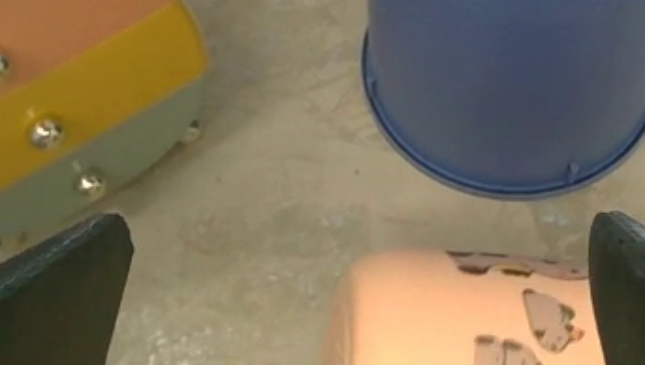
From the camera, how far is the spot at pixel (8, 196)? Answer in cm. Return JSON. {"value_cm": 55.8}
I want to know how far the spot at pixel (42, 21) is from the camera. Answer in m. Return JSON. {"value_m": 0.459}
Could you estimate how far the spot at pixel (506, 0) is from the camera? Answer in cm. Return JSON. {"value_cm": 41.8}
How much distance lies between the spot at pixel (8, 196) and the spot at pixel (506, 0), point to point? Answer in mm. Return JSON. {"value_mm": 350}
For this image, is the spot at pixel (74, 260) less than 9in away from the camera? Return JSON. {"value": true}
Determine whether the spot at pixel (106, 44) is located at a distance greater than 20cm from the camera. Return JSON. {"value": true}
